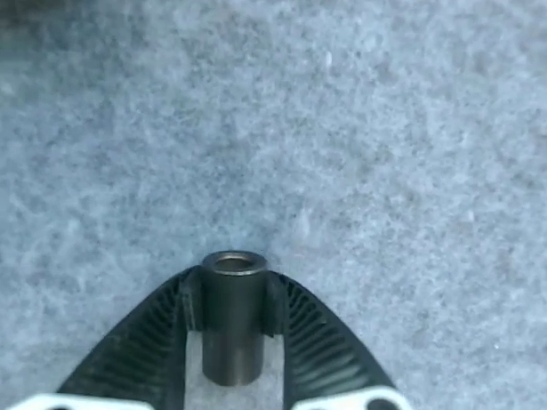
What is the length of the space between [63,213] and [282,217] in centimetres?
6.6

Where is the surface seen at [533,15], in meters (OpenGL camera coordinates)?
(0.071, 0.052, -0.109)

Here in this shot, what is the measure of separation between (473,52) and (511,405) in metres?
0.112

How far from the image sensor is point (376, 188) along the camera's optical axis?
4.66 inches

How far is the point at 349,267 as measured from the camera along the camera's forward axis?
123 millimetres

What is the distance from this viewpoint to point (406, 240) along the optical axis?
0.397ft

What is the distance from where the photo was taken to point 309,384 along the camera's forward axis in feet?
0.267

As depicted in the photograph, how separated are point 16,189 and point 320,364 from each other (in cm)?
10.2

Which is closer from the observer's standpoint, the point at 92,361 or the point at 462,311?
the point at 92,361

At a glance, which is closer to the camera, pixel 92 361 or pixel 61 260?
pixel 92 361

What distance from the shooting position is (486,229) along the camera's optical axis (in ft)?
0.393

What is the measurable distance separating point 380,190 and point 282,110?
0.037 metres

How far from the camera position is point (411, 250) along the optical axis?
0.399 ft

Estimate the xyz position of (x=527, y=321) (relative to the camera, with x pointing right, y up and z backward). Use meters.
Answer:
(0.080, -0.037, -0.125)

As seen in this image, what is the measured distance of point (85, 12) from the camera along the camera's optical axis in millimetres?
112

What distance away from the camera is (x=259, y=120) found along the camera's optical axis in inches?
4.55

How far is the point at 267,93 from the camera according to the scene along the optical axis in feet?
0.374

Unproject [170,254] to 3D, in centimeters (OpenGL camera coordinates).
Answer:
(-3.2, -1.5, -12.3)

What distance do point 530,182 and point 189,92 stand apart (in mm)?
102

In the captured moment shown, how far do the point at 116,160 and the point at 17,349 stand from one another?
0.071 m

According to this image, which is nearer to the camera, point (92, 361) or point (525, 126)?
point (92, 361)
